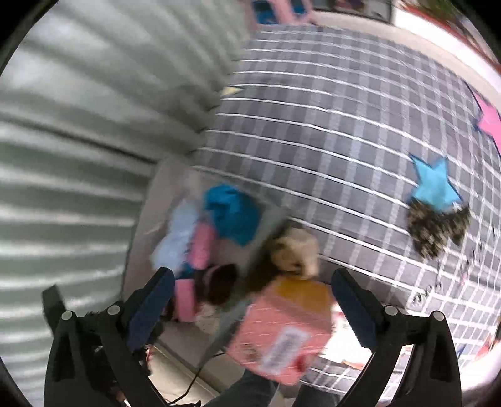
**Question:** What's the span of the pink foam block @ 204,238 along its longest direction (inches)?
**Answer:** Around 3.1 inches long.

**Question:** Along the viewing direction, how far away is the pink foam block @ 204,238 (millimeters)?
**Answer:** I'd estimate 298 millimeters.

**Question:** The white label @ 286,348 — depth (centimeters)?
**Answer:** About 13.4 centimeters from the camera.

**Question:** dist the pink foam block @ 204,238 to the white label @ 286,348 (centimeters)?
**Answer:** 20.9 centimeters or so.

